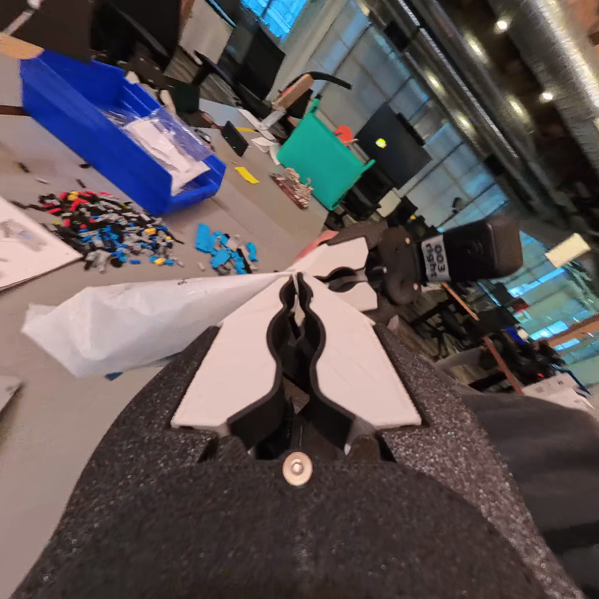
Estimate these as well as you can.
Could you work out the distance between the blue bin at (90, 122) and the printed sheet at (16, 244)?
I get 248 mm.

Along the viewing direction, how far away is the green bin at (316, 156)?
Estimated at 1308 mm.

Figure out the depth difference between the printed sheet at (16, 244) and the closer grey table at (50, 426)
By about 71 mm.

As seen in the photo, which lies farther from the camera: the blue bin at (90, 122) or the spot at (6, 317)?
That would be the blue bin at (90, 122).

